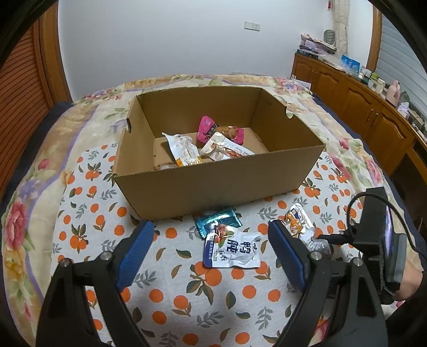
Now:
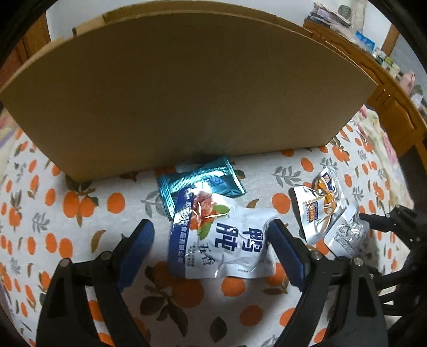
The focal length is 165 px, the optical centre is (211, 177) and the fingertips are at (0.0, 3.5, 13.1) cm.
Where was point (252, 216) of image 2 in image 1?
[246, 236]
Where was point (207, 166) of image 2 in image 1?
[221, 212]
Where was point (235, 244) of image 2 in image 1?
[236, 249]
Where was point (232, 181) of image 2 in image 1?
[234, 219]
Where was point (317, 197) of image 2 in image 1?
[285, 223]
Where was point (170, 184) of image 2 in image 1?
[202, 221]
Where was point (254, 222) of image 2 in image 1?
[247, 239]
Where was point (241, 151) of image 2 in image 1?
[240, 201]
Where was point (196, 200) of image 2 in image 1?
[217, 228]
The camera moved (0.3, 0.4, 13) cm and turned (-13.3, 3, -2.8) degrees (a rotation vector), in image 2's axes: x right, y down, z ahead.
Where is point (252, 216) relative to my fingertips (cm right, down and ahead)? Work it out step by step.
Match in image 1: (246, 236)
Lens distortion: too large to triangulate
Depth ≈ 12.1 cm
Right of the camera ≈ 3.1 cm
Down from the camera ≈ 3.0 cm
Offset = (right, down, depth) - fingertips = (3.1, 3.0, 12.1) - (0.0, 3.5, 13.1) = (3.1, -0.5, -1.0) cm
Between the fingers? maybe
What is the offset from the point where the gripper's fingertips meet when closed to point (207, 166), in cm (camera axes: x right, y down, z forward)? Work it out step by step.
Match in image 1: (221, 212)
Lens distortion: small
Without the rotation = (221, 212) rotated by (13.3, -3, 2.8) degrees = (211, 173)
Parallax in y = 173 - 166 = 7 px, too small to triangulate
Depth ≈ 14.0 cm
Right of the camera = (x - centre x) · depth / focal length = (207 - 211) · 14.0 / 165 = -0.3 cm
Down from the camera = (y - centre y) · depth / focal length = (166 - 177) · 14.0 / 165 = -0.9 cm
Offset = (right, down, depth) - fingertips = (-0.3, -0.9, 14.0) - (0.0, 3.5, 13.1) = (-0.3, -4.4, 0.9) cm
Between the fingers? no
